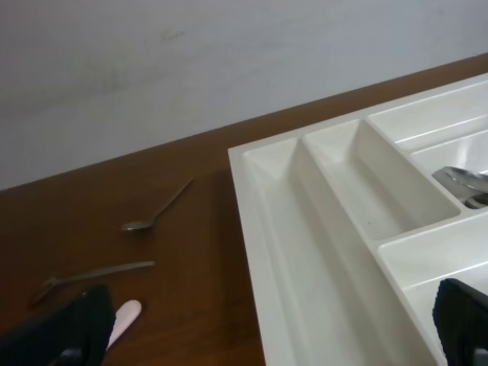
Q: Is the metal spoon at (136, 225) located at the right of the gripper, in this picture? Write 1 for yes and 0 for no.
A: 0
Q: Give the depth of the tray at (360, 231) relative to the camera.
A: 266 mm
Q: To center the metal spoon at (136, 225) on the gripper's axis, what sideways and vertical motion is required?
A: left by 173 mm / down by 163 mm
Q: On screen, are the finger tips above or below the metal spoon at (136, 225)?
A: below
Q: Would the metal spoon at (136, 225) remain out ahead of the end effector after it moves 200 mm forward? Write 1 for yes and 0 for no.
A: 1
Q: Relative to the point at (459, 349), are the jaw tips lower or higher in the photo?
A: higher
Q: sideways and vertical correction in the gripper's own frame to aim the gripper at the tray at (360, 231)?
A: right by 66 mm / down by 82 mm
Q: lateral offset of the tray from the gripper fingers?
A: right by 66 mm
